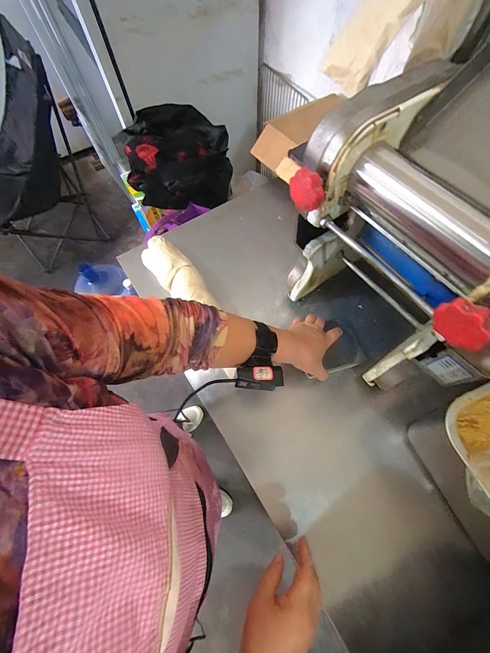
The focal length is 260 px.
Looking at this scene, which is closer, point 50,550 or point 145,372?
point 50,550

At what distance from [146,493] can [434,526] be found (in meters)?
0.524

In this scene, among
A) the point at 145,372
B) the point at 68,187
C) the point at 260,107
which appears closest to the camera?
the point at 145,372

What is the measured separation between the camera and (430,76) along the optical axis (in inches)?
11.74

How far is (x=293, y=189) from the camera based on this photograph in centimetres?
30.7

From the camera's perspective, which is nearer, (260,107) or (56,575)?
(56,575)

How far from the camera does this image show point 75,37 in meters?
1.040

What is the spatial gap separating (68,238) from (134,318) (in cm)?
170.1

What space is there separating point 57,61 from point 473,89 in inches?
70.42

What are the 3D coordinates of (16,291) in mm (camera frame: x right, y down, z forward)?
(-172, -26, 198)

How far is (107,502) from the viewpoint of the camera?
200 millimetres

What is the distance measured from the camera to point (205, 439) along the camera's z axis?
4.001 feet

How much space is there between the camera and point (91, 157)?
75.16 inches

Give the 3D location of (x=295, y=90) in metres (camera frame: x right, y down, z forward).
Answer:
(0.187, -0.866, 0.964)

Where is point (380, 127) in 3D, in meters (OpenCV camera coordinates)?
(0.141, -0.209, 0.275)

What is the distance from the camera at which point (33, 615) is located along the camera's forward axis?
0.472 feet

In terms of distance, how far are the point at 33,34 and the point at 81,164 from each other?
0.809 metres

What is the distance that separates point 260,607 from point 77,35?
1.799 meters

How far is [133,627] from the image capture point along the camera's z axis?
180 mm

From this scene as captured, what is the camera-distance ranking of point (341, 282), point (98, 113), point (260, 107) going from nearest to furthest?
point (341, 282), point (260, 107), point (98, 113)

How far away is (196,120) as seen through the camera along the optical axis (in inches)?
36.14

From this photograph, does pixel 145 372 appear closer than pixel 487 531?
Yes

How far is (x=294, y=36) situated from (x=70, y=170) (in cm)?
183.9
